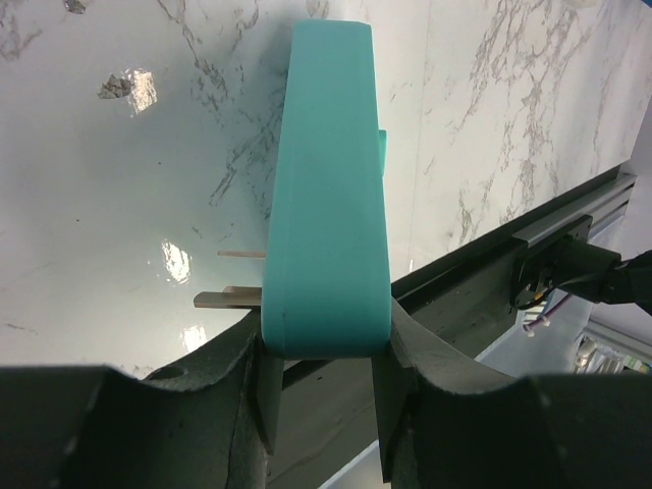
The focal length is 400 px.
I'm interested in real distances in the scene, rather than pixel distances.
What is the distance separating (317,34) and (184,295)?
0.398 feet

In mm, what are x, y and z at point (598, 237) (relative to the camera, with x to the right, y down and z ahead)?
(412, -13, 611)

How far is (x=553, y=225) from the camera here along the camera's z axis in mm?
458

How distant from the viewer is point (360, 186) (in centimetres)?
10.6

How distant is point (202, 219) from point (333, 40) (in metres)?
0.089

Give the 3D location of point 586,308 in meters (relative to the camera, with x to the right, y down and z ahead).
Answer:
(0.464, 0.113, 0.720)

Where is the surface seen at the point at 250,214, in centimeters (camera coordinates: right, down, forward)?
(-3.8, -1.5, 18.7)

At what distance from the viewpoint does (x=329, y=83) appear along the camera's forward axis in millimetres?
127

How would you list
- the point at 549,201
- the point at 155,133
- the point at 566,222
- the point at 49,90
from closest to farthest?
the point at 49,90 → the point at 155,133 → the point at 549,201 → the point at 566,222

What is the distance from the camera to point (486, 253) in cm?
38.2

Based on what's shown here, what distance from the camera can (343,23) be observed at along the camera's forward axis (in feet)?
0.480

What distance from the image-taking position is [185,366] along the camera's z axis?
7.9 cm

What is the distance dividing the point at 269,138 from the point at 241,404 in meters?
0.132

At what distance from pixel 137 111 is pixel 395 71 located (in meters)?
0.137

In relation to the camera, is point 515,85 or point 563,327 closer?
point 515,85

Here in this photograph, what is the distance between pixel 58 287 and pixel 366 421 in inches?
9.83

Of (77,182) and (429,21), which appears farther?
(429,21)

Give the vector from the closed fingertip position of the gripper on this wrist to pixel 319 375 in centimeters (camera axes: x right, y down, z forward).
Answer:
(-0.7, 6.6, 11.3)

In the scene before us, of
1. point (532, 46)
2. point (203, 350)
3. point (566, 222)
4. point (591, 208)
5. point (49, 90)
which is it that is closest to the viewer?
point (203, 350)

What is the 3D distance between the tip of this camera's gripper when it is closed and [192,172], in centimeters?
7.4

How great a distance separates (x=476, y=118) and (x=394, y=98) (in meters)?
0.091

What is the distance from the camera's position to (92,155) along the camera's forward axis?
0.136 meters

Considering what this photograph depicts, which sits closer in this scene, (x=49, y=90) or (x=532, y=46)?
(x=49, y=90)

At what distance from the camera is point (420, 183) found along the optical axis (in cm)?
26.6

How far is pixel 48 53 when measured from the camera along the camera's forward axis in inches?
4.70

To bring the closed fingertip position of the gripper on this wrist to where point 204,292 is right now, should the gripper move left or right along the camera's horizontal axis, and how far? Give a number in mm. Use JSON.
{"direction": "left", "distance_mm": 56}

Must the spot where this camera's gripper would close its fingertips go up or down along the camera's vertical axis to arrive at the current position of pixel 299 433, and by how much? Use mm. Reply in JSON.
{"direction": "down", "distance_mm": 107}
